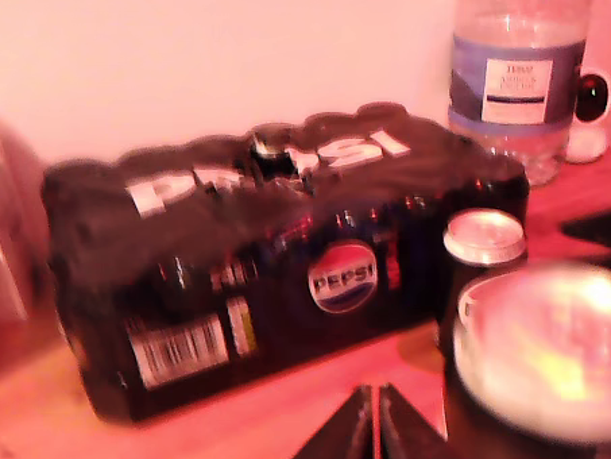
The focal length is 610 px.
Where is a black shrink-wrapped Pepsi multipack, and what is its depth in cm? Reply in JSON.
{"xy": [279, 250], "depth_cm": 44.4}
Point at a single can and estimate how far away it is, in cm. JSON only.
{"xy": [484, 247], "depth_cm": 43.5}
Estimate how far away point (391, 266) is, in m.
0.496
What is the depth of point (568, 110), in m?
0.731
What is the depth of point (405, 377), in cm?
48.8
